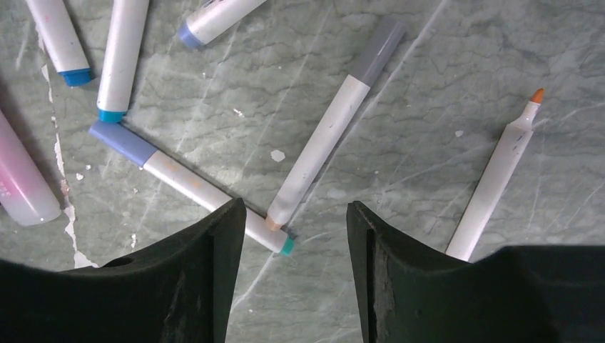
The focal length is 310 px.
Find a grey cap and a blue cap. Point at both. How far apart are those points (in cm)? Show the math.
Grey cap: pixel (389, 32), depth ≈ 13.9 cm
Blue cap: pixel (76, 76), depth ≈ 14.3 cm
Gap in the image plane ≈ 14.6 cm
Depth gap = 14.3 - 13.9 = 0.4 cm
Total distance = sqrt(gap in the image plane^2 + depth gap^2) = sqrt(14.6^2 + 0.4^2) = 14.6 cm
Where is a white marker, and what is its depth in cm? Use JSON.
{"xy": [114, 92], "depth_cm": 14.4}
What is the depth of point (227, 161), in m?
0.169
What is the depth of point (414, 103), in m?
0.158
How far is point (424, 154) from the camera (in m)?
0.169
